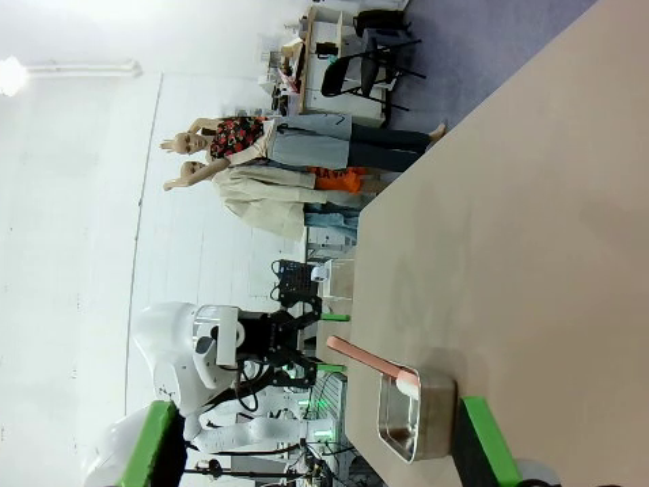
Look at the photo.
Depth of the table at (599, 217) from the viewer? Report lengths in m.
0.37
Tell me how far into the scene the spot at (262, 94) sits, measured from the camera. Report lengths in m.
4.48
Ranking the spot at (68, 271) and the spot at (606, 221) by distance from the camera, which comes out farther?
spot at (68, 271)
Camera-to-spot at (46, 232) range? Report lengths in m.
3.81
Estimate the depth separation of the spot at (398, 99) relative to the spot at (547, 305). Report lengths in m.
3.56
